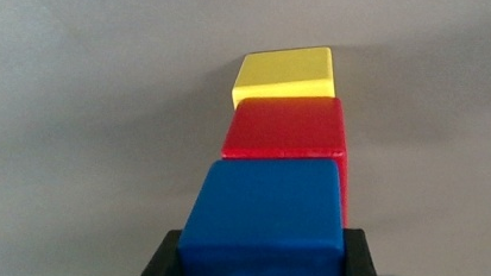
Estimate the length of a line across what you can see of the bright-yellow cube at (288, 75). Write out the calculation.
Real span ≈ 4.9 cm
Edges: (236, 81), (333, 70)
Apparent span = √((333 - 236)² + (81 - 70)²) = 98 px
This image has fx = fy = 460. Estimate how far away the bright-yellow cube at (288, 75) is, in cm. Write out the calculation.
Depth = focal length · real span / apparent span = 460 · 4.9 / 98 = 23.0 cm
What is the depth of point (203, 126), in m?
0.288
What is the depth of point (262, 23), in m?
0.258
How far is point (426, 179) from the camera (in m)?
0.295
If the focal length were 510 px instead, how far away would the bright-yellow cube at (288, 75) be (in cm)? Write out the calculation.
Depth = focal length · real span / apparent span = 510 · 4.9 / 98 = 25.5 cm
